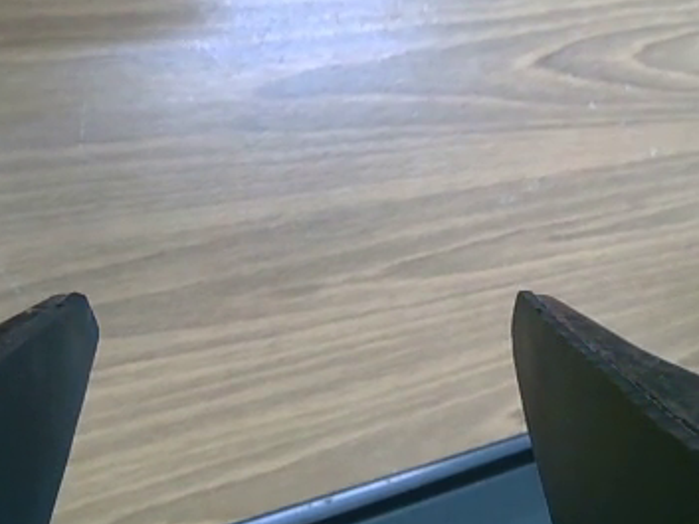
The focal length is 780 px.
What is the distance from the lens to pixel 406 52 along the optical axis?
0.23 m

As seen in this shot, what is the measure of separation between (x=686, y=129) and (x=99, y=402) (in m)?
0.24

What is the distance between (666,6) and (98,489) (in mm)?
257

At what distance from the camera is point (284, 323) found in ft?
0.86

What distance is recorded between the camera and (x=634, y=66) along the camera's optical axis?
10.84 inches

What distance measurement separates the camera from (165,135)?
0.21 m

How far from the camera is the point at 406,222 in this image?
0.27 metres

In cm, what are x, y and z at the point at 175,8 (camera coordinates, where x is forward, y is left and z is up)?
(18.9, 4.4, 6.3)

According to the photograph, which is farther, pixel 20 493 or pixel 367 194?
pixel 367 194

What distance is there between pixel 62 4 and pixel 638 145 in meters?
0.22

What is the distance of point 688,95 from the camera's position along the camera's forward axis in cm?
29.8

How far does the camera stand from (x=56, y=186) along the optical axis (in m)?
0.20

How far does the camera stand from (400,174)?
0.25m

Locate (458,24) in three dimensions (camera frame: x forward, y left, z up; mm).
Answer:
(231, -33, 72)

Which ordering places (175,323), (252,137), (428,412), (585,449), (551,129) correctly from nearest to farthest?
(585,449) → (252,137) → (175,323) → (551,129) → (428,412)

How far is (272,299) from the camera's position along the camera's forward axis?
0.26m

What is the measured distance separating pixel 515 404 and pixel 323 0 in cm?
21.7

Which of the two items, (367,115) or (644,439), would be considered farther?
(367,115)

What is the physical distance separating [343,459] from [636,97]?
181 millimetres

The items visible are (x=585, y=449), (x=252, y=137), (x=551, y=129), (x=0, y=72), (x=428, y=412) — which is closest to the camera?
(x=585, y=449)

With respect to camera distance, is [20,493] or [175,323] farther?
[175,323]

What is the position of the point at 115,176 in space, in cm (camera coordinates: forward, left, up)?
(20.6, 6.3, 2.3)

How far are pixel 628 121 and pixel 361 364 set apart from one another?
0.444ft
